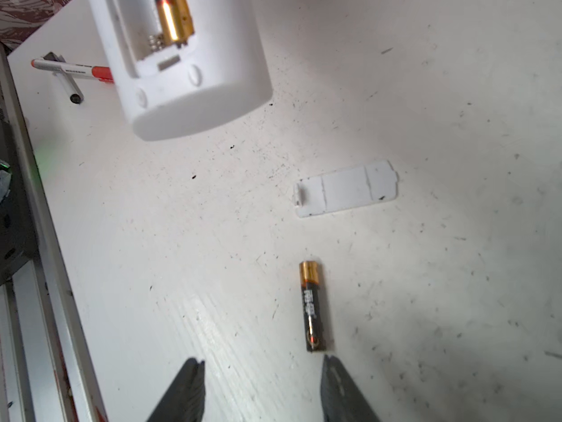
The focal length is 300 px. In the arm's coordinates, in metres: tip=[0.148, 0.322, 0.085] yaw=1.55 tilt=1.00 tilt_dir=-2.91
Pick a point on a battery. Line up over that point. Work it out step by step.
Battery: pixel (309, 267)
Going straight down, the gripper lands at: (308, 370)
Error right in the picture ≈ 0.005 m
Error up in the picture ≈ 0.047 m
Picture right, in the arm's axes = (cos(yaw), sin(yaw)) = (cos(1.55), sin(1.55)) = (0.021, 1.000)
Picture up, in the arm's axes = (-sin(yaw), cos(yaw)) = (-1.000, 0.021)
Move = error right · picture right + error up · picture up = 0.005 · (0.021, 1.000) + 0.047 · (-1.000, 0.021) = (-0.047, 0.006) m
Goal = tip + move = (0.148, 0.322) + (-0.047, 0.006) = (0.101, 0.328) m
Length of the move = √((-0.047)² + 0.006²) = 0.047 m
Already lined up (within 0.02 m)? 0.047 ≥ 0.02, so no
